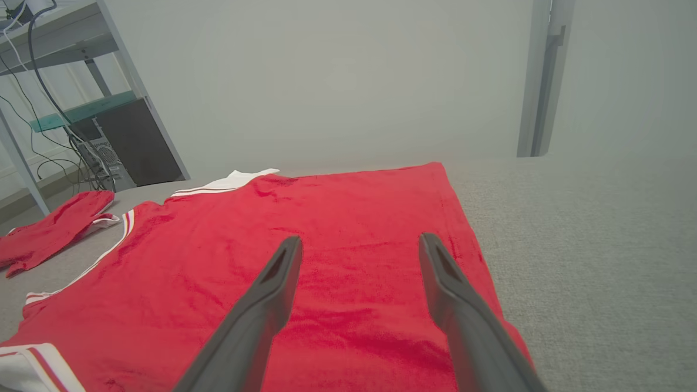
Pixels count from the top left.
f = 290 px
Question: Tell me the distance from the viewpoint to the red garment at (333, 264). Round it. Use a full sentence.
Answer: The distance between the camera and the red garment at (333, 264) comes out to 0.25 metres.

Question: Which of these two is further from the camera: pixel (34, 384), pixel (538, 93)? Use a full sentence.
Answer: Of pixel (34, 384) and pixel (538, 93), the more remote from the camera is pixel (538, 93).

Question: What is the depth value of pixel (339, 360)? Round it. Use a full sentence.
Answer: The camera is separated from pixel (339, 360) by 0.17 metres.

